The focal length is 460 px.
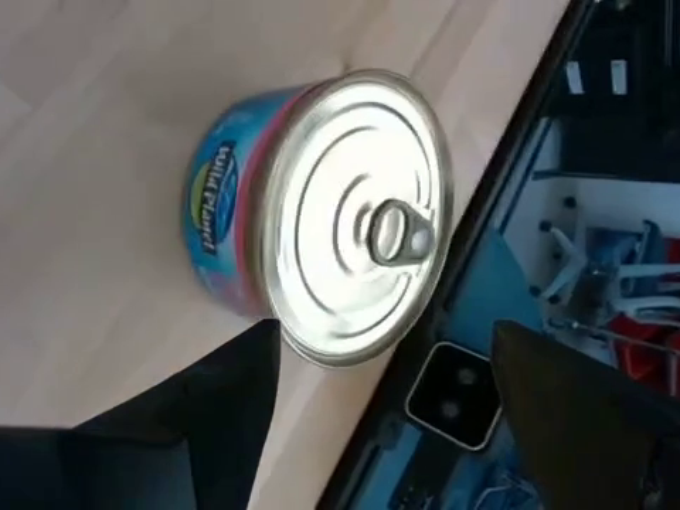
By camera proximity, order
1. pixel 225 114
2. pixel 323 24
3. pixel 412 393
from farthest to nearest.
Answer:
pixel 412 393 → pixel 323 24 → pixel 225 114

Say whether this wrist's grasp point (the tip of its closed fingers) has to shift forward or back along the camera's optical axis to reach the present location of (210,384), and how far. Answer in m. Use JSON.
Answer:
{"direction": "back", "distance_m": 0.039}

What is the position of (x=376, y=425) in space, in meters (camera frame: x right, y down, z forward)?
(0.018, 0.085, 0.228)

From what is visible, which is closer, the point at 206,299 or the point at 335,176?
the point at 335,176

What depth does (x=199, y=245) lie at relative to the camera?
0.128m

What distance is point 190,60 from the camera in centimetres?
12.5

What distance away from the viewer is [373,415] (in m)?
0.229

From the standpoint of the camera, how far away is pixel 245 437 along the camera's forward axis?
80 millimetres

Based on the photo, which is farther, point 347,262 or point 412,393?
point 412,393

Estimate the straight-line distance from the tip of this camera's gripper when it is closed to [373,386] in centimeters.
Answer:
12.7

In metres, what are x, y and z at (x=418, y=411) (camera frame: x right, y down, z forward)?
(0.038, 0.076, 0.223)

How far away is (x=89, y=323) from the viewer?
0.119 m

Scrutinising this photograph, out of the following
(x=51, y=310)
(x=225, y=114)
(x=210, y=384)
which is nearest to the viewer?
(x=210, y=384)

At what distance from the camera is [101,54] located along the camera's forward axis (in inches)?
4.26

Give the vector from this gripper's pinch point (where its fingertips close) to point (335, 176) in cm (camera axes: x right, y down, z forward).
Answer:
(-0.9, -4.0, 0.9)

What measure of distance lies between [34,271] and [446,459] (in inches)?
7.27

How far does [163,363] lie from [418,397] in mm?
134

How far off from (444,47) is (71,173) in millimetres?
171

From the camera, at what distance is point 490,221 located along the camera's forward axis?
27.7cm

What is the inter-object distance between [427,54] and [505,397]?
0.534 ft

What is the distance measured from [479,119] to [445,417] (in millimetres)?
157

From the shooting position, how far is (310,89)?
0.380 feet

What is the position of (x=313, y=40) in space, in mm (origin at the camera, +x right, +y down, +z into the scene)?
(-9, -73, 155)

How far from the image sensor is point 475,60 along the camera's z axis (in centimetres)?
23.6

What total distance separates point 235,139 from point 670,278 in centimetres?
318.5

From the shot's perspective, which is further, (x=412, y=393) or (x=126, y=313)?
(x=412, y=393)

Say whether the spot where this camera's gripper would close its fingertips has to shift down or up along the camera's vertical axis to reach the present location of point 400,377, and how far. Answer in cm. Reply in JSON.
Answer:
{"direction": "down", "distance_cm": 4.3}
